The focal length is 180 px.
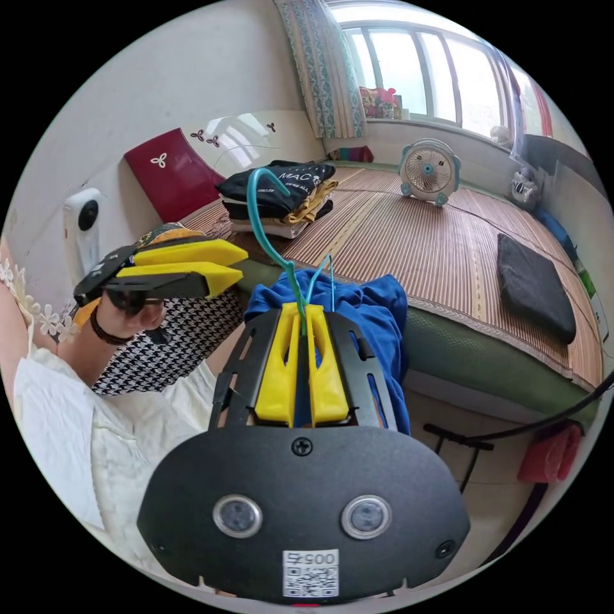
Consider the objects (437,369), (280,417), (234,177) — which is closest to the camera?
(280,417)

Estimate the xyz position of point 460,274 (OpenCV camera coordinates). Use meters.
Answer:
(0.482, -0.117, 0.446)

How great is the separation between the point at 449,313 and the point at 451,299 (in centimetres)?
5.0

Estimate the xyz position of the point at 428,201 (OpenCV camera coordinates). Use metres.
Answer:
(0.669, -0.619, 0.765)

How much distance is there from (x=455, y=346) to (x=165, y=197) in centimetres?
150.8

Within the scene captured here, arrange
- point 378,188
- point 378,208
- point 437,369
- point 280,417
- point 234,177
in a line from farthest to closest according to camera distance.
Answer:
1. point 378,188
2. point 378,208
3. point 234,177
4. point 437,369
5. point 280,417

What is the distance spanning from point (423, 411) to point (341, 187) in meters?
1.450

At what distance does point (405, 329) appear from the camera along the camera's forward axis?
432 millimetres

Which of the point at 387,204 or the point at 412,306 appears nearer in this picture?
the point at 412,306

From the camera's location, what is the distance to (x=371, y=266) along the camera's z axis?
1.759 ft

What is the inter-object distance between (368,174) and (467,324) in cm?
150.6

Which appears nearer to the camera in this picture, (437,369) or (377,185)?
(437,369)

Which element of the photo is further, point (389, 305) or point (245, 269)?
point (245, 269)

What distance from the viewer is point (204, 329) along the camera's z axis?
741 millimetres

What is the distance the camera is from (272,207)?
527 mm

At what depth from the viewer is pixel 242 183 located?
22.86 inches

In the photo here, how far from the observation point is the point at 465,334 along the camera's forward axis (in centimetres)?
35.2

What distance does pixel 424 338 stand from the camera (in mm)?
411

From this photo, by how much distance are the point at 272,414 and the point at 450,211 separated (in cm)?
116.0

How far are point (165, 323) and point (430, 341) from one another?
89.4 centimetres

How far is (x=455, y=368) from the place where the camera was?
1.239 feet

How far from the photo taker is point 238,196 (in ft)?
1.790

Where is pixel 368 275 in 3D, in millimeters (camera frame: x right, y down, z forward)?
(177, -108, 517)
